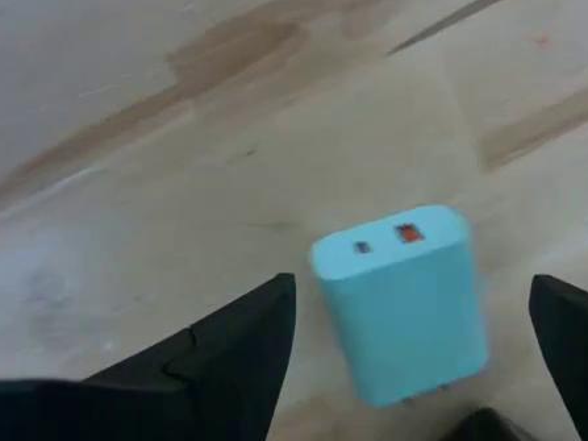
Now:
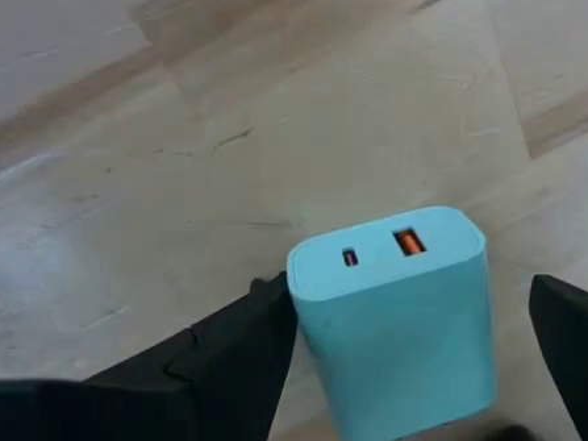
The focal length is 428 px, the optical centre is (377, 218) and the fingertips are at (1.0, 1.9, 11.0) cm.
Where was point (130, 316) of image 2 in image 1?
[154, 303]
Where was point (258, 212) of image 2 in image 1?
[265, 217]
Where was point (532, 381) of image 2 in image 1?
[513, 355]
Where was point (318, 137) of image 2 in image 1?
[313, 154]
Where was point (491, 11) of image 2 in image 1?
[446, 55]
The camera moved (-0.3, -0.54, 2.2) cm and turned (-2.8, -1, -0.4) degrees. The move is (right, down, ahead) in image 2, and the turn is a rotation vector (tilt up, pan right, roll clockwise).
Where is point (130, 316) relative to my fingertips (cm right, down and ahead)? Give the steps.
In image 1: (154, 303)
Lens distortion: small
Corrected for the turn = (154, 303) rotated by (2.8, 1, 0.4) degrees = (165, 279)
Shift in y = 279 - 316 = -37 px
Pixels from centre = 279 - 218 = 61 px
Depth = (focal length * move down - pixels from centre * move ahead) / shift = (428 * (-0.54) - 61 * 2.2) / (-37) = (-231.12 - 134.2) / (-37) = -365.32 / (-37) = 9.9 cm
Right of the camera = (x - centre x) * depth / focal length = (130 - 377) * 9.9 / 428 = -5.7 cm
Down from the camera = (y - centre y) * depth / focal length = (316 - 218) * 9.9 / 428 = 2.3 cm
Offset = (right, down, depth) - fingertips = (-5.7, 2.3, 9.9) - (1.0, 1.9, 11.0) = (-6.7, 0.4, -1.1) cm
Would closing now pinch that exact spot? no
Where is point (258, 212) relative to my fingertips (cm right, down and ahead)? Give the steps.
In image 1: (265, 217)
Lens distortion: small
Corrected for the turn = (265, 217) rotated by (2.8, 1, 0.4) degrees = (273, 195)
Shift in y = 195 - 212 = -17 px
Pixels from centre = 195 - 218 = -23 px
Depth = (focal length * move down - pixels from centre * move ahead) / shift = (428 * (-0.54) - (-23) * 2.2) / (-17) = (-231.12 - (-50.6)) / (-17) = -180.52 / (-17) = 10.6 cm
Right of the camera = (x - centre x) * depth / focal length = (258 - 377) * 10.6 / 428 = -2.9 cm
Down from the camera = (y - centre y) * depth / focal length = (212 - 218) * 10.6 / 428 = -0.1 cm
Offset = (right, down, depth) - fingertips = (-2.9, -0.1, 10.6) - (1.0, 1.9, 11.0) = (-3.9, -2.0, -0.4) cm
Would closing now pinch that exact spot? no
